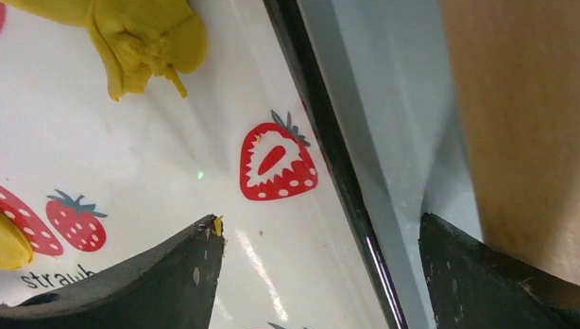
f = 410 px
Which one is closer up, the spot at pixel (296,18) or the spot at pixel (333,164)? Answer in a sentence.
The spot at pixel (296,18) is closer to the camera.
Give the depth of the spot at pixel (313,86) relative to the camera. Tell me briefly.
Looks like 12.3 cm.
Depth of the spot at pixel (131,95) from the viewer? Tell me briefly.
Approximately 15.0 cm.
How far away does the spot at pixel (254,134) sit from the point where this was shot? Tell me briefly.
14.2 cm from the camera.
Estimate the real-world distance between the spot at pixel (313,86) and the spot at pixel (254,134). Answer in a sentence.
It's about 3.0 cm.
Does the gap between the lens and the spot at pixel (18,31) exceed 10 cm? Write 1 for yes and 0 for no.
1
